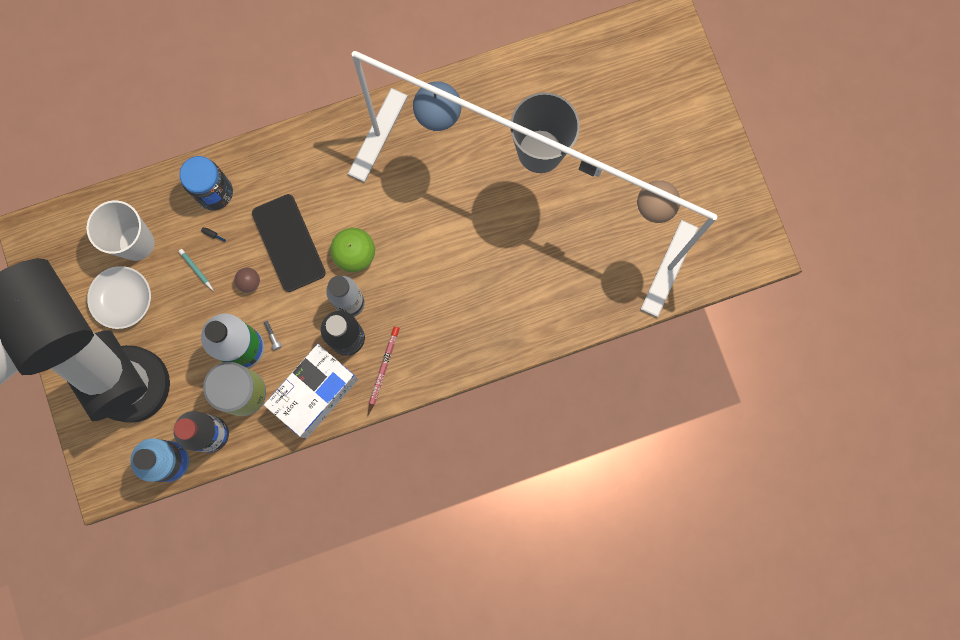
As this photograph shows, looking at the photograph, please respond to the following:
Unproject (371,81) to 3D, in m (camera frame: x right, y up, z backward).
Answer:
(-0.270, 0.594, -2.798)

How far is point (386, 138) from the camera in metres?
1.821

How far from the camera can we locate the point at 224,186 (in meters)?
1.751

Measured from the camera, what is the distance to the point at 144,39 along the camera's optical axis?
2.814m

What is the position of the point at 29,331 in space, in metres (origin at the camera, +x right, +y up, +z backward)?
(-0.488, -0.012, -1.217)

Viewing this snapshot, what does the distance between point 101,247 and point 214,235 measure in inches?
6.97

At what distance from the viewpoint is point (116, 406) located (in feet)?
5.310

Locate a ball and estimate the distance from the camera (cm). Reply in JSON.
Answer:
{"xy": [657, 203], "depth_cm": 146.4}

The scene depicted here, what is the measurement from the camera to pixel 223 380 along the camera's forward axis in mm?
1658

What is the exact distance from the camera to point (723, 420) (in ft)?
8.772

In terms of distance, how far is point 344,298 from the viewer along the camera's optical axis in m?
1.660

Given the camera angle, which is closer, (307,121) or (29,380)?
(307,121)

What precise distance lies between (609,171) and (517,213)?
36.9cm

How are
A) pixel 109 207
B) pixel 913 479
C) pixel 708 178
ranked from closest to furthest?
pixel 109 207 < pixel 708 178 < pixel 913 479

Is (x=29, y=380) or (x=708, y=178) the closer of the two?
(x=708, y=178)

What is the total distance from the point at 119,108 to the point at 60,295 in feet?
5.489

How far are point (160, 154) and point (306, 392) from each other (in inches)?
51.33

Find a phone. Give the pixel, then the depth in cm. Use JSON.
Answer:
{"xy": [288, 243], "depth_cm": 179.3}

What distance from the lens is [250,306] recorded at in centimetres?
178.6
